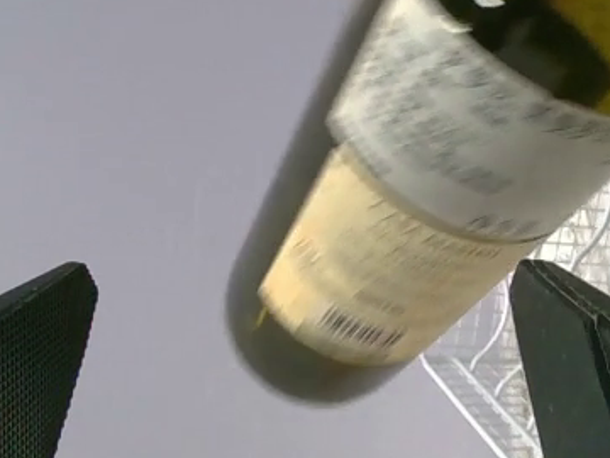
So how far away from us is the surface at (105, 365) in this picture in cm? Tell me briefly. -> Maybe 62.6 centimeters.
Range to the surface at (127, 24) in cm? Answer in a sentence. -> That's 73.7 centimeters.
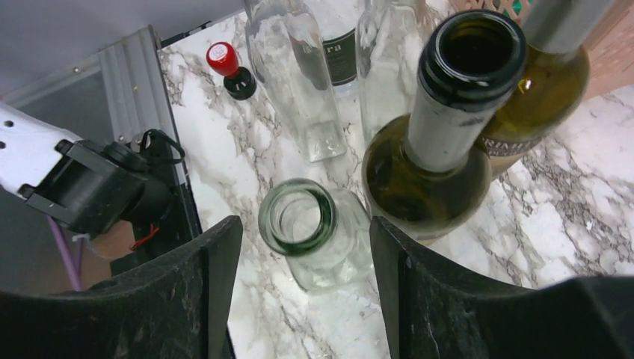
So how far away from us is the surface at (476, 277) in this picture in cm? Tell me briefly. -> Maybe 8.0 centimeters.
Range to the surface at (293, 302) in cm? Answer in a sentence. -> That's 35.8 centimeters.
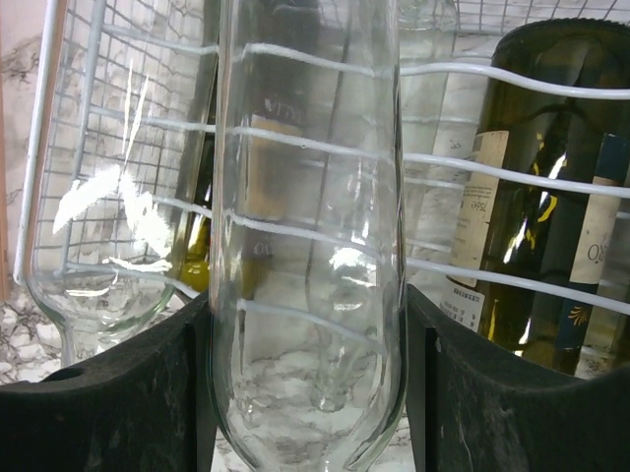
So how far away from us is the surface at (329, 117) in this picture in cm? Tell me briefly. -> Maybe 13.9 centimeters.
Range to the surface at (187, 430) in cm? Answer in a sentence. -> That's 9.5 centimeters.
